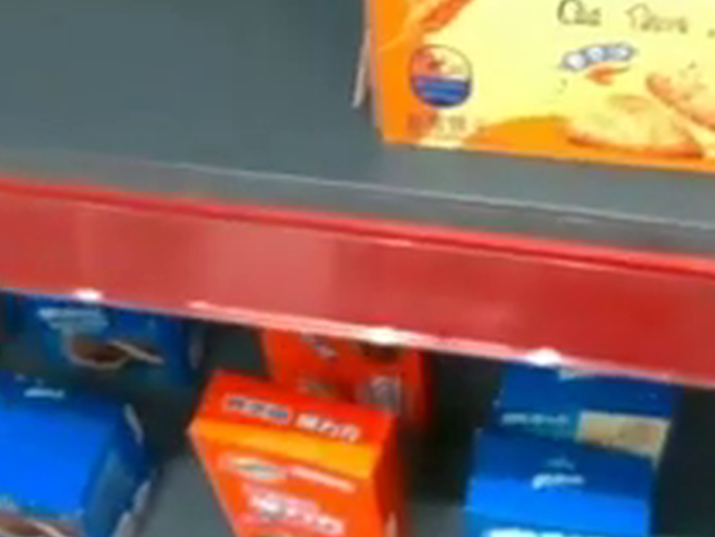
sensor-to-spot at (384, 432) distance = 57.3 cm
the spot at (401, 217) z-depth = 34.1 cm
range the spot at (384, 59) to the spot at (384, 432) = 28.5 cm
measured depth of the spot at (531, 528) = 59.0 cm
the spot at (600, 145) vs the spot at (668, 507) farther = the spot at (668, 507)
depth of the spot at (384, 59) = 32.8 cm
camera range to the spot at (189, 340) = 78.5 cm
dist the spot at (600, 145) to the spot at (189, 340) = 49.3 cm
